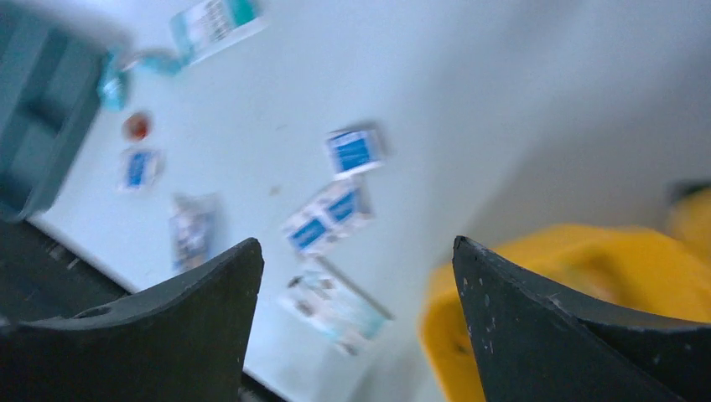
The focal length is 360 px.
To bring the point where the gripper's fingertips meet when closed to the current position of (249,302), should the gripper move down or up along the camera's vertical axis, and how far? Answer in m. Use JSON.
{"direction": "down", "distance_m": 0.019}

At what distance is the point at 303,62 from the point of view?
36.1cm

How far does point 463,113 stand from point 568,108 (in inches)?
3.59

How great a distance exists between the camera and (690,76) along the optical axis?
0.30 metres

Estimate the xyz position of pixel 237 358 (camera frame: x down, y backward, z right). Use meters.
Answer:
(0.051, -0.117, -0.039)

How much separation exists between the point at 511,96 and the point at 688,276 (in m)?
0.19

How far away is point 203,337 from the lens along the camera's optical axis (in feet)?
0.30

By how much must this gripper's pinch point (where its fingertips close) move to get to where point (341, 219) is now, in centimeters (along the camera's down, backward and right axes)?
(0.0, -20.7, -1.6)

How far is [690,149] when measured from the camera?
301 mm

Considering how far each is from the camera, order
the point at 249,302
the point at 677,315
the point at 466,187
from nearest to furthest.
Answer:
1. the point at 249,302
2. the point at 677,315
3. the point at 466,187

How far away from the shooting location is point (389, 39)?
0.34 metres

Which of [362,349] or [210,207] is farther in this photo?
[210,207]

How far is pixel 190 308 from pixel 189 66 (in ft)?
1.22

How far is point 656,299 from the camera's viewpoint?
24.2 cm

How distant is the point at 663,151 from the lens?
0.30 meters

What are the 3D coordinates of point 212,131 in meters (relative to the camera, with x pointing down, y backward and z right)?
(-0.075, -0.381, -0.155)

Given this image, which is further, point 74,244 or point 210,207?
point 74,244

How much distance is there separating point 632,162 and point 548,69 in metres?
0.11

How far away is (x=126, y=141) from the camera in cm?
40.1

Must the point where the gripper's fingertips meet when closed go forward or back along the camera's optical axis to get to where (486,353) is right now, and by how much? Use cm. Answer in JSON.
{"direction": "back", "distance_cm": 3.9}

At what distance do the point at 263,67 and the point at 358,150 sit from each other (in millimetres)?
134

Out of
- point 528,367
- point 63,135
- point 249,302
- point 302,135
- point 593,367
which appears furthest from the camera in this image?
point 63,135

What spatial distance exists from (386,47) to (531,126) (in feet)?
0.50

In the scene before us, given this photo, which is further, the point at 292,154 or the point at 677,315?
the point at 292,154

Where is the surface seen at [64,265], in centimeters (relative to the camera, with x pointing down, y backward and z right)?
(7.4, -41.7, -34.3)

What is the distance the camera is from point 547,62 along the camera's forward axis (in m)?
0.32

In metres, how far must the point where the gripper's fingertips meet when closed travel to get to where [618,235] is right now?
0.16
